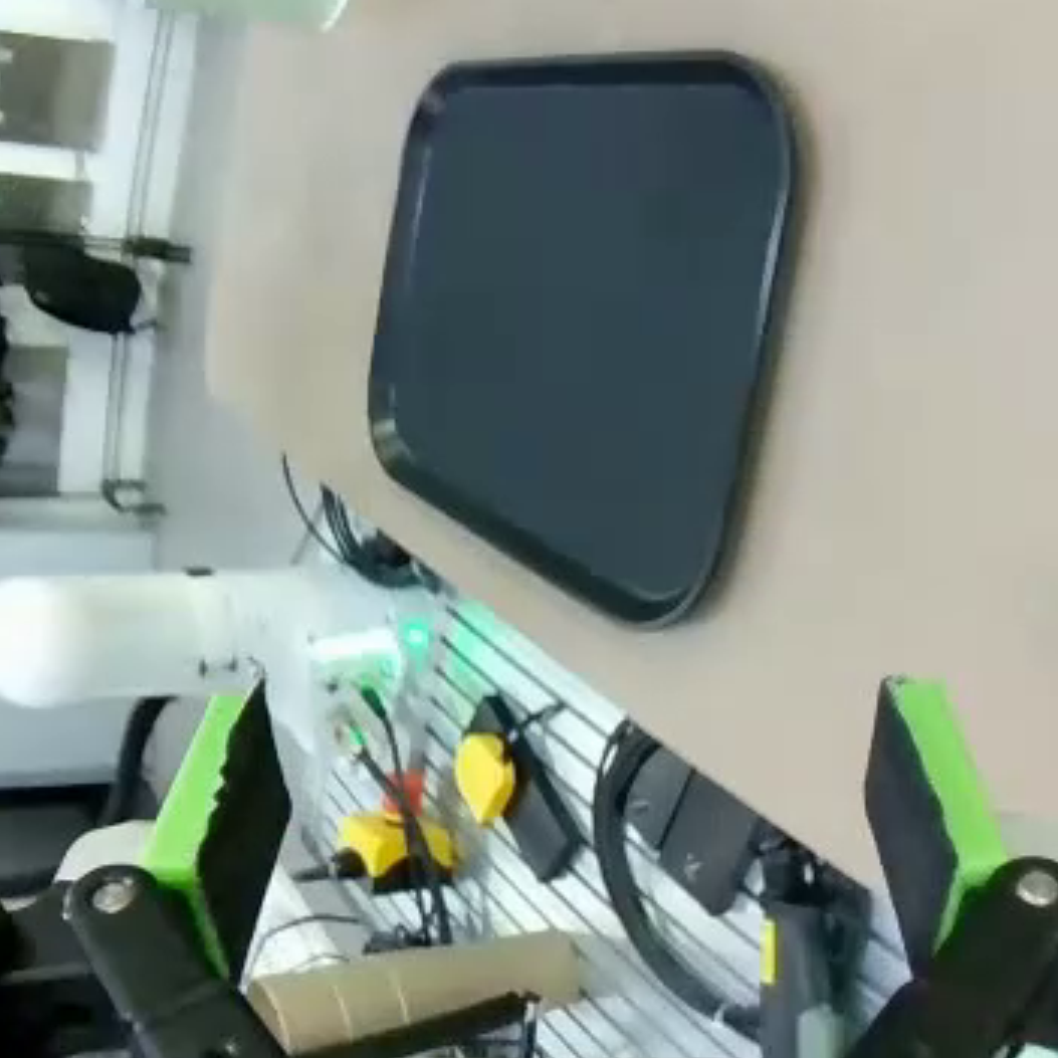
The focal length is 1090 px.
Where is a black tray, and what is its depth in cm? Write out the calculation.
Pixel: (592, 203)
Endpoints: (534, 569), (619, 57)
Apparent size = sqrt((619 - 534)^2 + (569 - 57)^2) = 519 px
Real size ≈ 26.6 cm
Distance = focal length * real size / apparent size = 1090 * 26.6 / 519 = 55.9 cm
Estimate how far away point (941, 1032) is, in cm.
7.4
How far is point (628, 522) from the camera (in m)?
0.520
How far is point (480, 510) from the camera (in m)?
0.625
